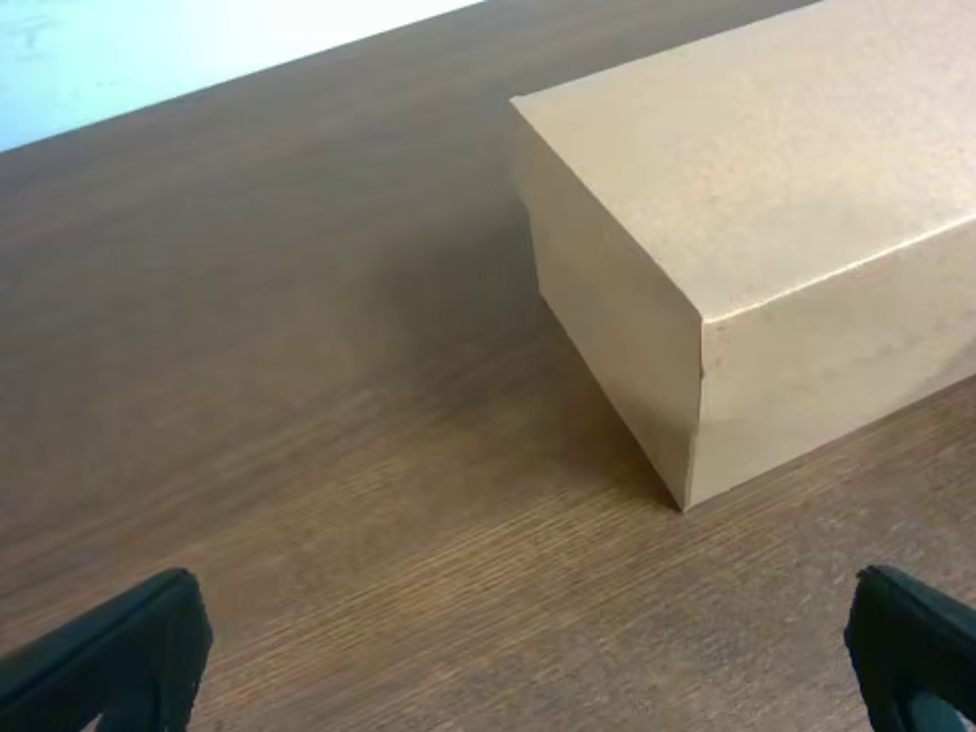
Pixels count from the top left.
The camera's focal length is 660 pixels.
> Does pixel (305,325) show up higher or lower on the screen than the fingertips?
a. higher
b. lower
a
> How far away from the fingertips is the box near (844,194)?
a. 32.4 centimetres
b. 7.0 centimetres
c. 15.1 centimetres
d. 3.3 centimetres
c
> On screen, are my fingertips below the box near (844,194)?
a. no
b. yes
b
